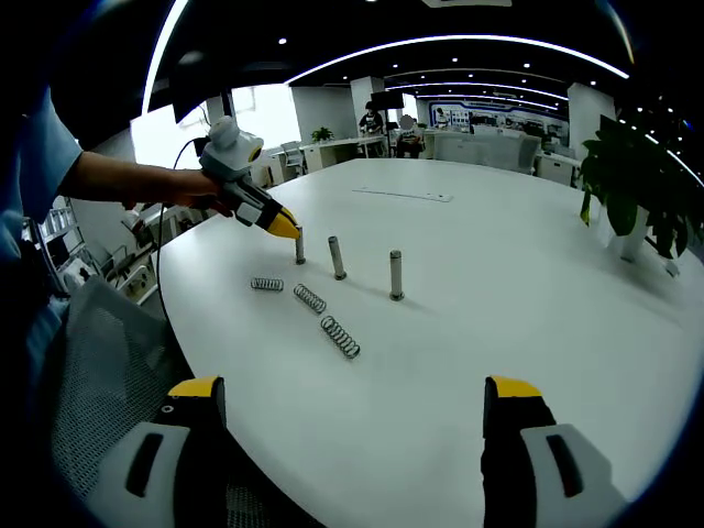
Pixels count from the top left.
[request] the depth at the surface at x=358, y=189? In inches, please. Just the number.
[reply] 25.9
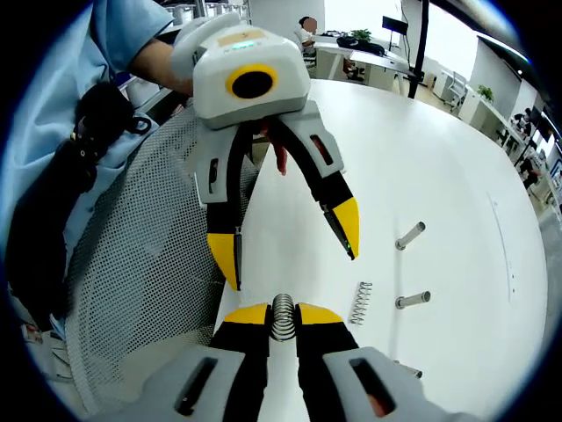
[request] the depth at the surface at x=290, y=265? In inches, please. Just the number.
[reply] 8.7
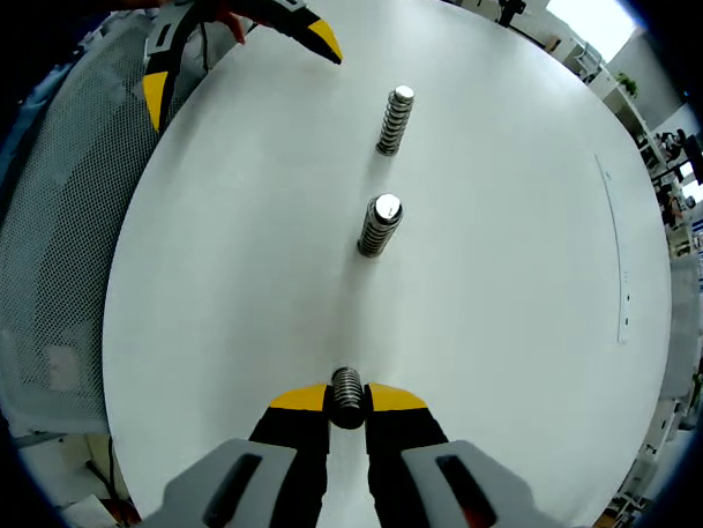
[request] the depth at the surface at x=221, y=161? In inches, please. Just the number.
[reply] 6.4
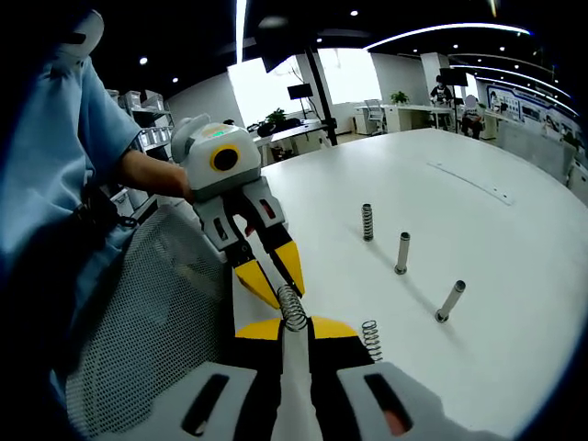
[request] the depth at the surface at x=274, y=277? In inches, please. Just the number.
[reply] 10.7
